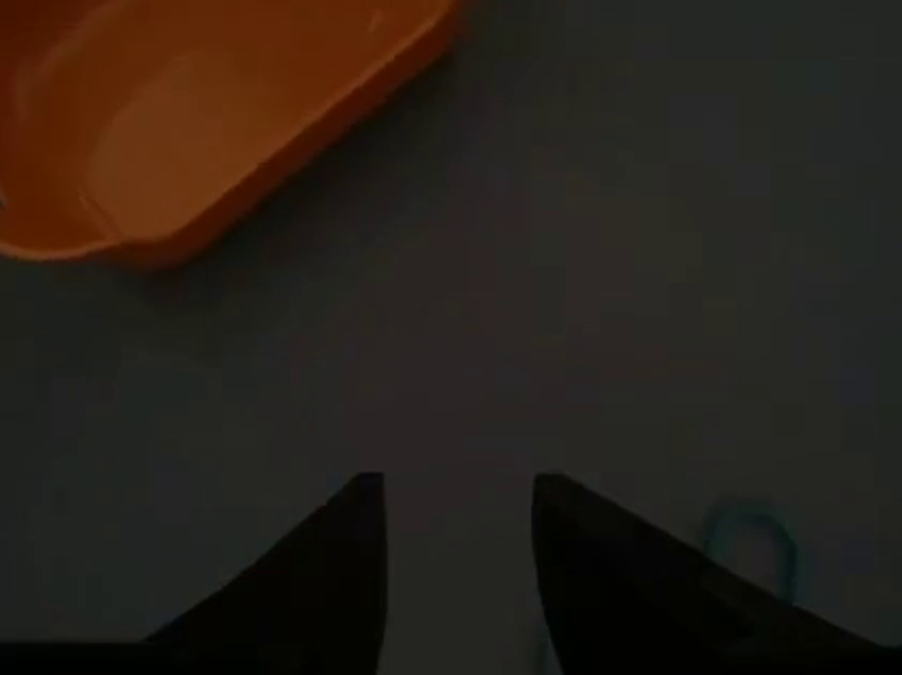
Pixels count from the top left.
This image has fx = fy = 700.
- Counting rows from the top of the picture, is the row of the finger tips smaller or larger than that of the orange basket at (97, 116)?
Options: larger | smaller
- larger
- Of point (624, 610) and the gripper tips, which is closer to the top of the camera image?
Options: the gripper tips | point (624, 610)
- the gripper tips
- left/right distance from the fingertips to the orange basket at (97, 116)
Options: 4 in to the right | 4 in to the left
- 4 in to the left
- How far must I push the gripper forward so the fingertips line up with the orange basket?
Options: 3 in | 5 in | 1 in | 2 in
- 5 in
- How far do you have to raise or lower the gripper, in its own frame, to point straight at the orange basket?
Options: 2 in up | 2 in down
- 2 in up
